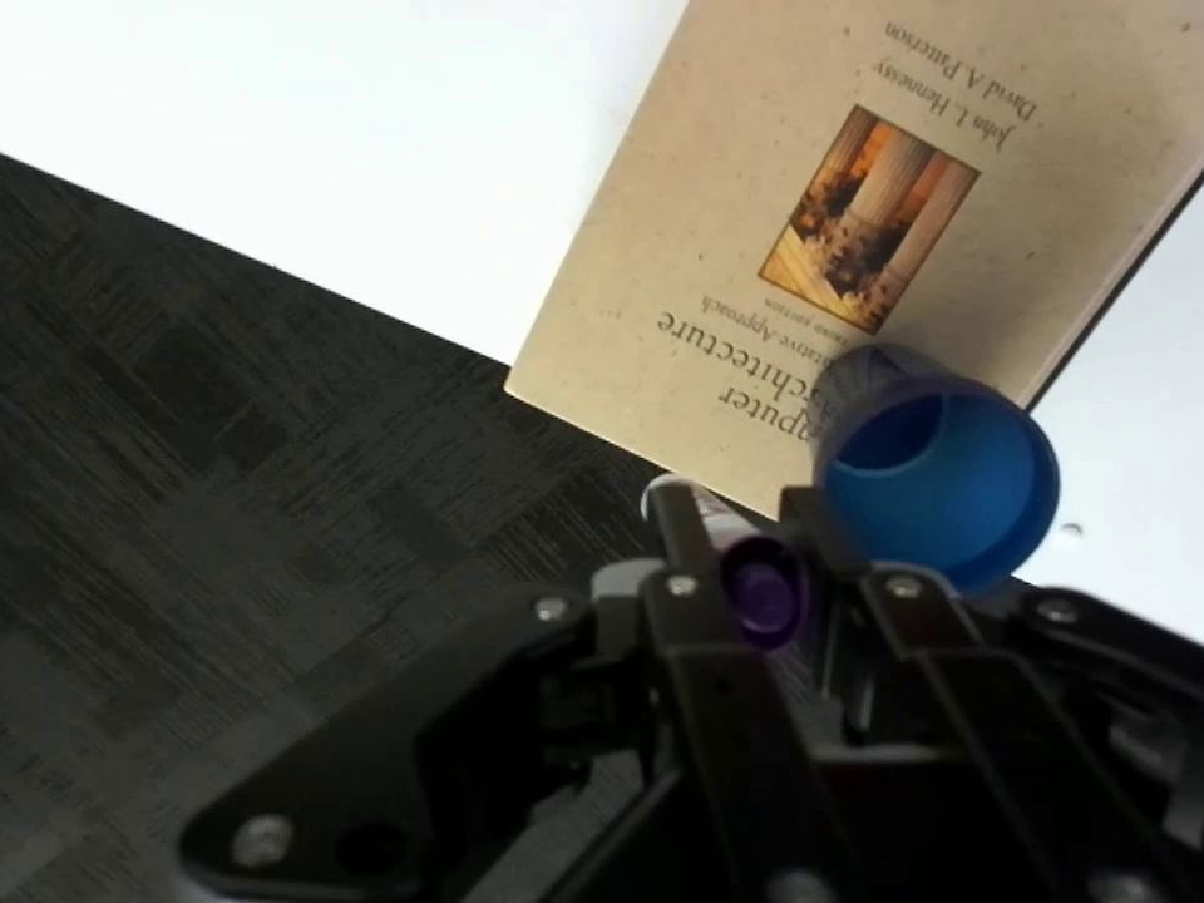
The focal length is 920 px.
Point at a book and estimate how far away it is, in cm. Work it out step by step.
Location: (883, 218)
Opposite edges: (651, 82), (1103, 303)
Size in pixels = sqrt((1103 - 651)^2 + (303 - 82)^2) = 503 px
Real size ≈ 18.8 cm
Distance from the camera = focal length * real size / size in pixels = 920 * 18.8 / 503 = 34.4 cm
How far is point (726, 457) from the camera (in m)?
0.380
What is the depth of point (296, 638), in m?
1.304
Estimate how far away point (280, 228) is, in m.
0.452
